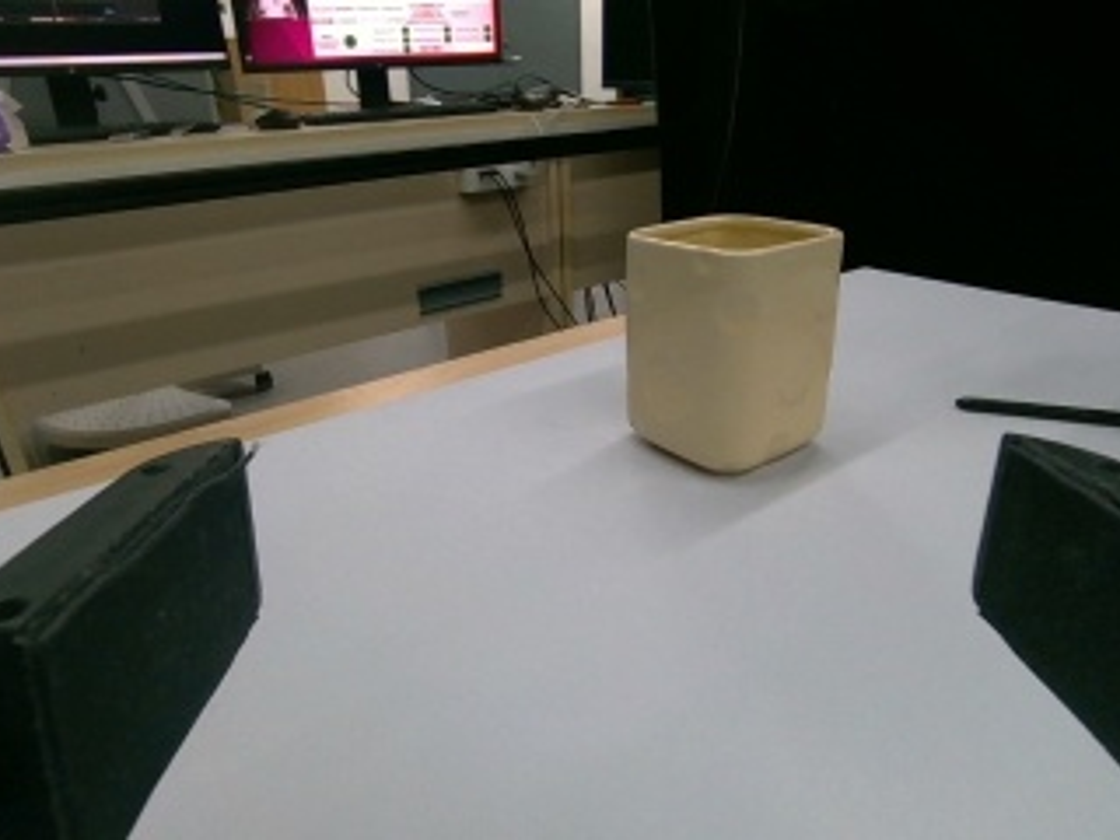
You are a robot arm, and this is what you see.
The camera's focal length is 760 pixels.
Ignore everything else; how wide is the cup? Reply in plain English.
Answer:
Edge to edge, the cup spans 0.098 m.
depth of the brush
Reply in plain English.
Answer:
The depth of the brush is 0.402 m.
